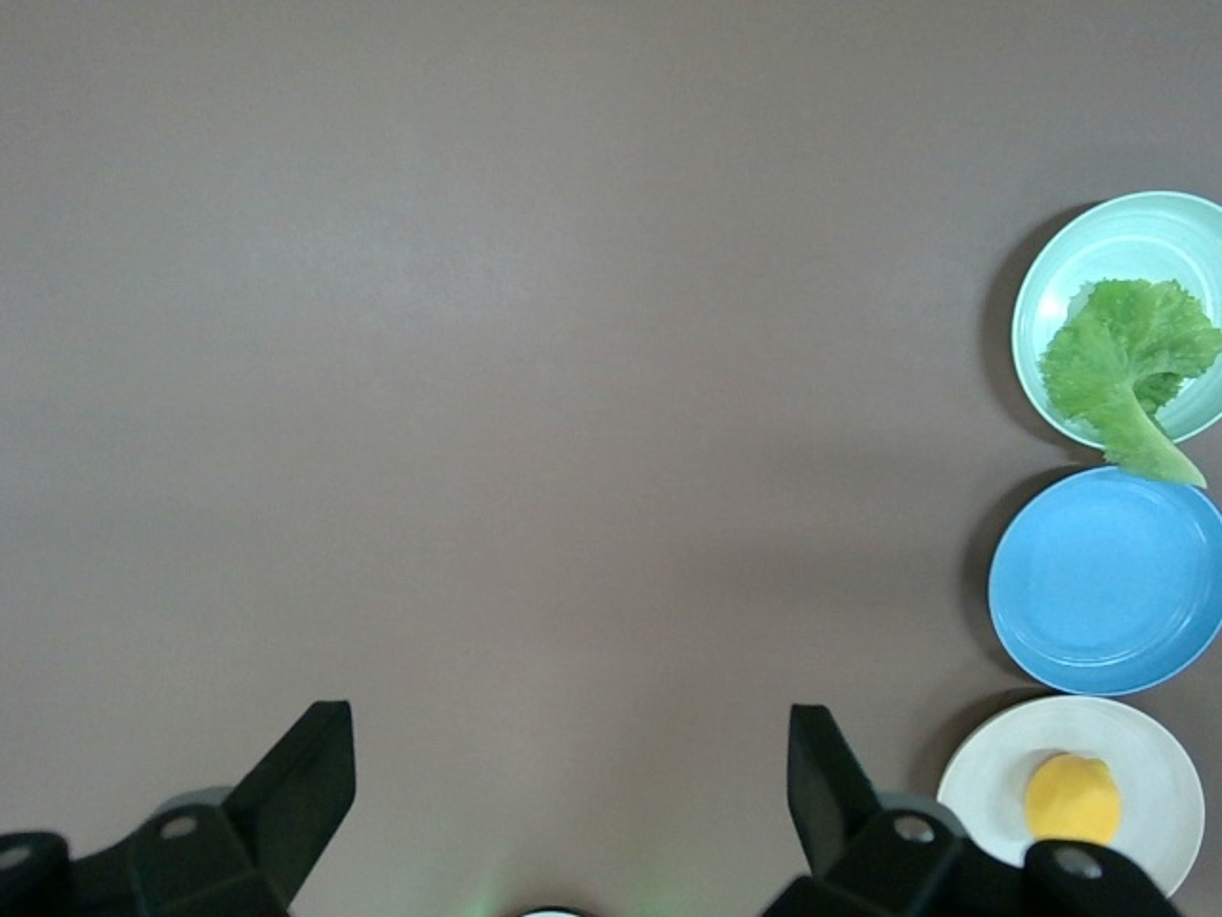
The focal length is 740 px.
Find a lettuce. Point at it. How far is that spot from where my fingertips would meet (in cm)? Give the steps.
Where the fingertips would meet: at (570, 746), depth ≈ 16.4 cm
Lettuce: at (1117, 362), depth ≈ 57.8 cm
Forward = object depth − fingertip depth = 57.8 − 16.4 = 41.4 cm
Right of the fingertips ≈ 40.5 cm
Down from the fingertips ≈ -14.5 cm
Straight-line distance = √(forward² + right² + down²) = √(41.4² + 40.5² + (-14.5)²) = 59.7 cm
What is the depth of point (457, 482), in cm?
63.6
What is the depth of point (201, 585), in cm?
65.9
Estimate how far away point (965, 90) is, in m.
0.571
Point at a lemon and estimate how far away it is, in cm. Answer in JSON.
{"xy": [1072, 791], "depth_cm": 60.3}
